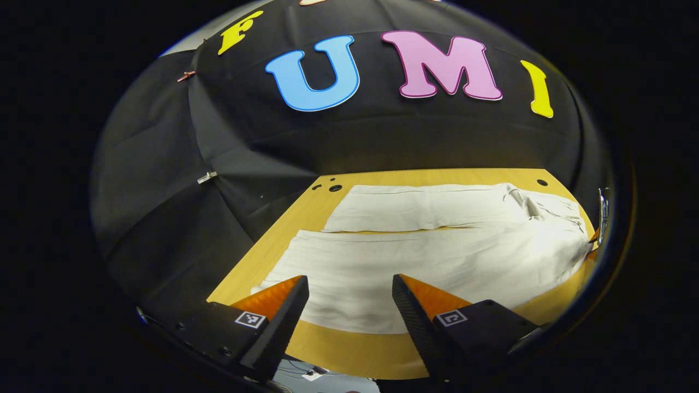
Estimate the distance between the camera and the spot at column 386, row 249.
approx. 0.361 metres

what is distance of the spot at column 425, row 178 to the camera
approx. 0.607 metres

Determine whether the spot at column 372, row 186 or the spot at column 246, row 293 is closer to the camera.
the spot at column 246, row 293

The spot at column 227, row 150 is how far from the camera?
approx. 0.652 metres

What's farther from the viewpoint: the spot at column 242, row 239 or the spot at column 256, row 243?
the spot at column 242, row 239

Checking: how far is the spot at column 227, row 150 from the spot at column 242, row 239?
approx. 0.523 metres

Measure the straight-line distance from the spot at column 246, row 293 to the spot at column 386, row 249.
approx. 0.354 metres

